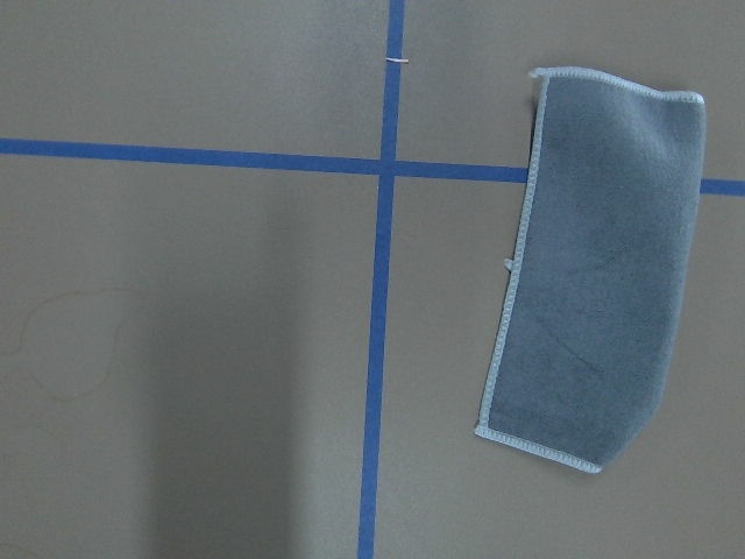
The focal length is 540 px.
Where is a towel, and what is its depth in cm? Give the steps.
Pixel: (588, 325)
Edges: (563, 462), (624, 80)
Size in pixels = sqrt((624 - 563)^2 + (462 - 80)^2) = 387 px
True size: about 25.4 cm
Depth = focal length * true size / size in pixels = 540 * 25.4 / 387 = 35.4 cm
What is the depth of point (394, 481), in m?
0.345
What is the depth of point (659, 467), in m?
0.348
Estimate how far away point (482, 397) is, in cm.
34.8
